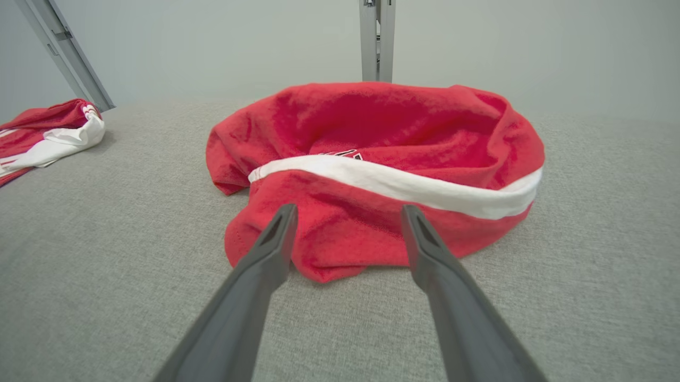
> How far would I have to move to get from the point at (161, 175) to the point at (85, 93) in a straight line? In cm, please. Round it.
99
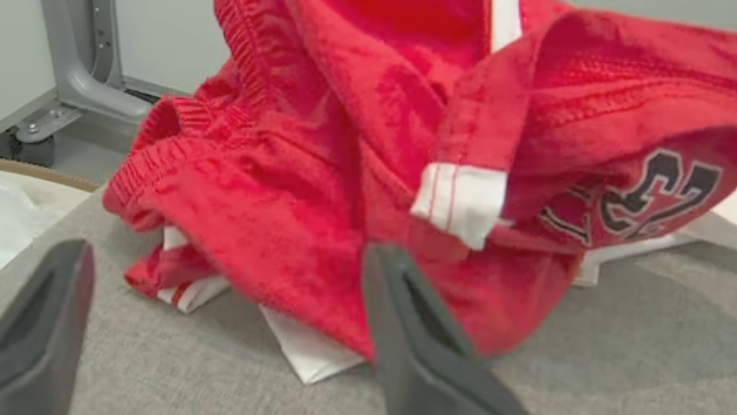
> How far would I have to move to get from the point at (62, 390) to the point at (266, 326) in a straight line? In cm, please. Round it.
16
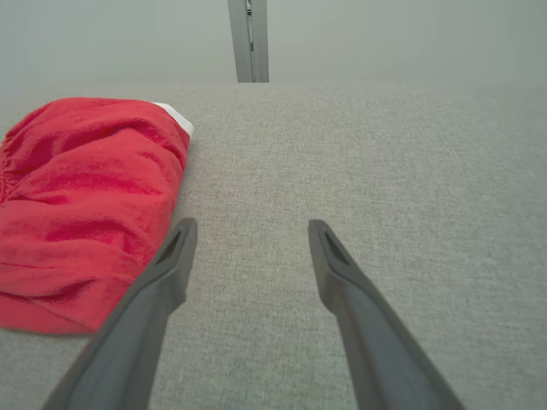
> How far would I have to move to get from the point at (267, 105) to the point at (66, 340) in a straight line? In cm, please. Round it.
26
